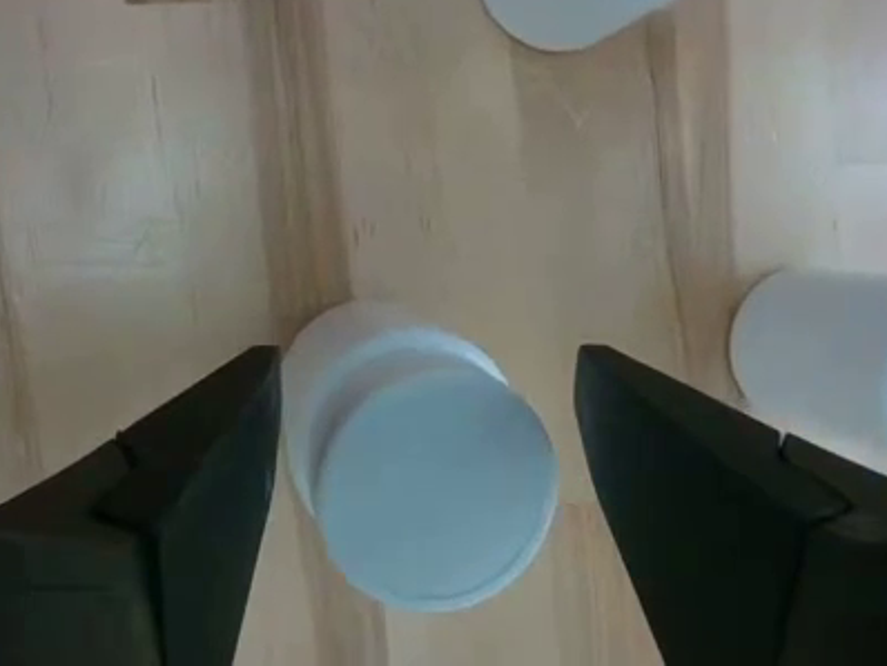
need width of the white pill bottle
Report lengths in centimetres. Tell me briefly.

I'd put it at 3.3 centimeters.

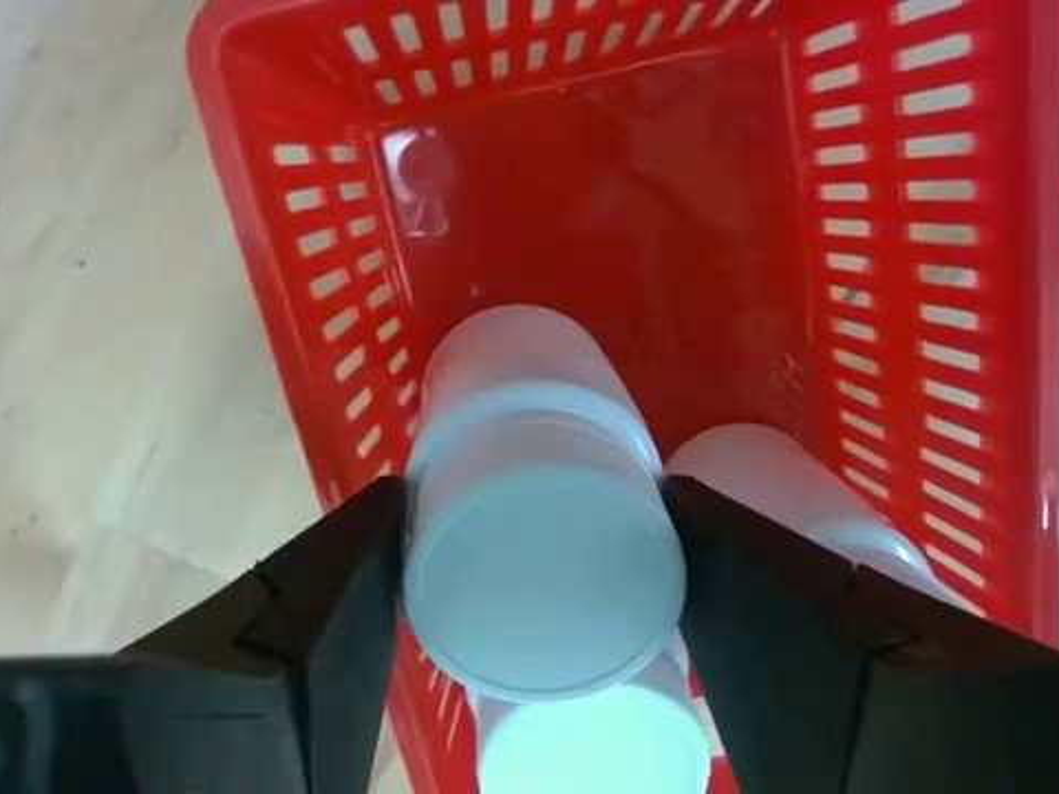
need width of the cap
Report lengths in centimetres. Tell me briefly.

I'd put it at 3.4 centimeters.

